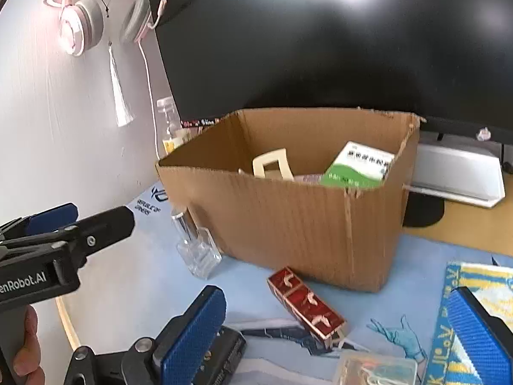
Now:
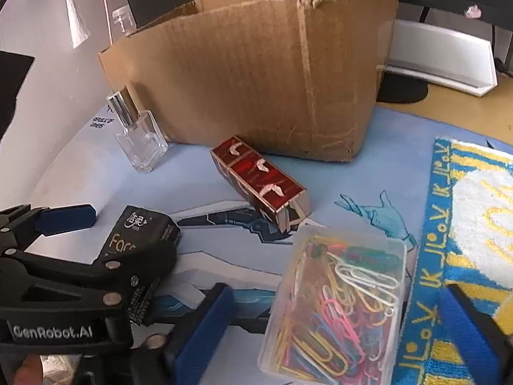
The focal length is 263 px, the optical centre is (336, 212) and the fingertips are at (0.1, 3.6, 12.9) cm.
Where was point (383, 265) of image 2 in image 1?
[400, 374]
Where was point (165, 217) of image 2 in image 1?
[235, 333]
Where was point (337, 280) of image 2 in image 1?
out of view
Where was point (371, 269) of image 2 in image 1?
[392, 378]
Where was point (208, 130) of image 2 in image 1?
[261, 256]
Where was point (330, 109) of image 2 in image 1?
[365, 260]
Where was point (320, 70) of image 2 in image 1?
[359, 237]
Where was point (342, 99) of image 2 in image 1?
[374, 254]
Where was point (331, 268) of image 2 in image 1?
[364, 379]
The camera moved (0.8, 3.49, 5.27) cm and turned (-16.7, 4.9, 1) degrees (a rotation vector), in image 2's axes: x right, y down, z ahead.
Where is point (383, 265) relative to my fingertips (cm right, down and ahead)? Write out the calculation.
In image 1: (400, 374)
Lens distortion: too large to triangulate
Depth by eye ≈ 11.3 cm
Right of the camera = (x − centre x) × depth ÷ focal length = (383 − 336) × 11.3 ÷ 263 = 2.0 cm
Down from the camera = (y − centre y) × depth ÷ focal length = (265 − 212) × 11.3 ÷ 263 = 2.3 cm
From the fingertips = (right, down, depth) − fingertips = (2.0, 2.3, 11.3) − (0.1, 3.6, 12.9) = (1.9, -1.3, -1.6) cm
Would the fingertips close on that exact spot? maybe
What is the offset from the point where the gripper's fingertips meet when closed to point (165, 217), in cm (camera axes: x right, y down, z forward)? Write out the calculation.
In image 1: (235, 333)
Lens distortion: too large to triangulate
Depth by eye ≈ 12.8 cm
Right of the camera ≈ -9.8 cm
Down from the camera ≈ 0.3 cm
From the fingertips = (right, down, depth) − fingertips = (-9.8, 0.3, 12.8) − (0.1, 3.6, 12.9) = (-9.9, -3.3, -0.1) cm
Would the fingertips close on that exact spot? no
